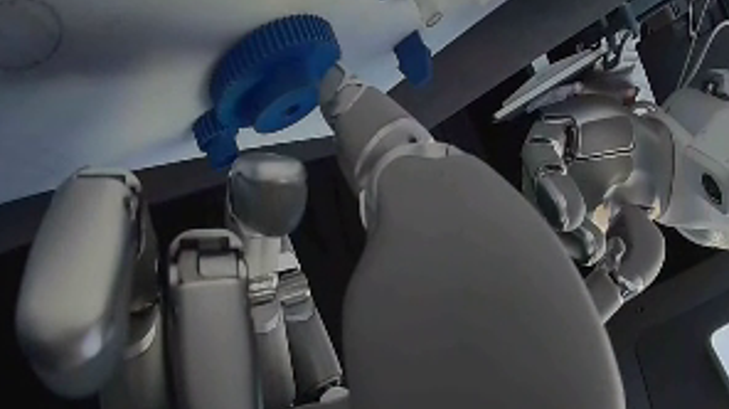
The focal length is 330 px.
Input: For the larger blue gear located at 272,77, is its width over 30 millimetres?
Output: yes
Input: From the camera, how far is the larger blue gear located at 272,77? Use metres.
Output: 0.125
